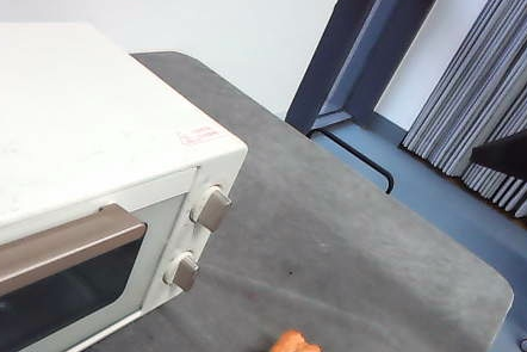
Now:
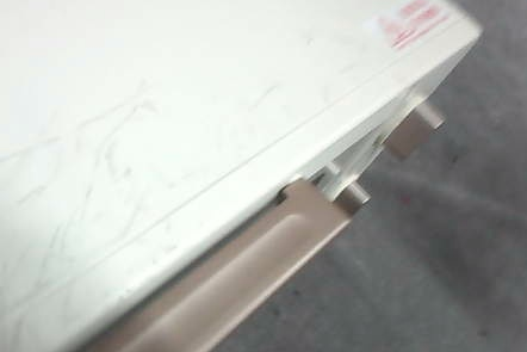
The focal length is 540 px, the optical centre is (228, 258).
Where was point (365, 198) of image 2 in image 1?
[195, 266]
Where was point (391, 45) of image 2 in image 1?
[182, 144]
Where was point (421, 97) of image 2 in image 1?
[217, 187]
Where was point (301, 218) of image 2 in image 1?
[108, 219]
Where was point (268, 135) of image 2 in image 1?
[91, 171]
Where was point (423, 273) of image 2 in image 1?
[262, 347]
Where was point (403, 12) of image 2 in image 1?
[193, 131]
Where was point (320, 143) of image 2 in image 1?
[125, 180]
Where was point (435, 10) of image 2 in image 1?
[216, 132]
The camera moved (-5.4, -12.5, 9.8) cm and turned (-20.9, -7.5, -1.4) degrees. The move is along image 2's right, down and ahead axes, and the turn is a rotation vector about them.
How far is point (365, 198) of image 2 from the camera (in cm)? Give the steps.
Match in image 1: (195, 266)
Lens distortion: small
With the camera's turn undone = (195, 266) rotated by (20.9, 7.5, 1.4) degrees = (269, 61)
Shift in y = 61 − 198 = -137 px
Pixels from centre = 61 − 258 = -197 px
Depth = (focal length × move down − pixels from centre × move ahead) / shift = (540 × (-12.5) − (-197) × 9.8) / (-137) = (-6750 − (-1930.6)) / (-137) = -4819.4 / (-137) = 35.2 cm
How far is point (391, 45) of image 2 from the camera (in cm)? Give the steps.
Match in image 1: (182, 144)
Lens distortion: small
With the camera's turn undone = (182, 144) rotated by (20.9, 7.5, 1.4) degrees = (258, -90)
Shift in y = -90 − 45 = -135 px
Pixels from centre = -90 − 258 = -348 px
Depth = (focal length × move down − pixels from centre × move ahead) / shift = (540 × (-12.5) − (-348) × 9.8) / (-135) = (-6750 − (-3410.4)) / (-135) = -3339.6 / (-135) = 24.7 cm
